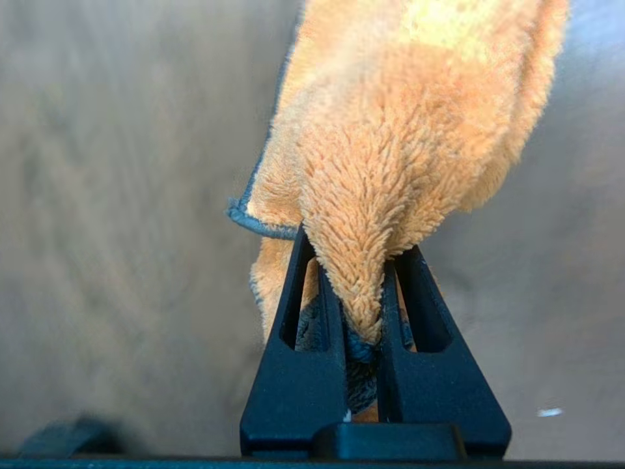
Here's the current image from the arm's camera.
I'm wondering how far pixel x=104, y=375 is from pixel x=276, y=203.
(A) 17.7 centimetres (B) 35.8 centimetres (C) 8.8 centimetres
B
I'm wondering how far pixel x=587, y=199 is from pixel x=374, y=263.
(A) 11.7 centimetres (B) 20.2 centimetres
B
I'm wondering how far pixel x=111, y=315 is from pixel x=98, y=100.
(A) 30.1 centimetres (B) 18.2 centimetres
B
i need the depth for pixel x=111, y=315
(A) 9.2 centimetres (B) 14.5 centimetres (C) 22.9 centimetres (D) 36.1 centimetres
D
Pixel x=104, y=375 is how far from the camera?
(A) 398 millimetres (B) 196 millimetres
A
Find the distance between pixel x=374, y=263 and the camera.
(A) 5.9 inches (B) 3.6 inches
B
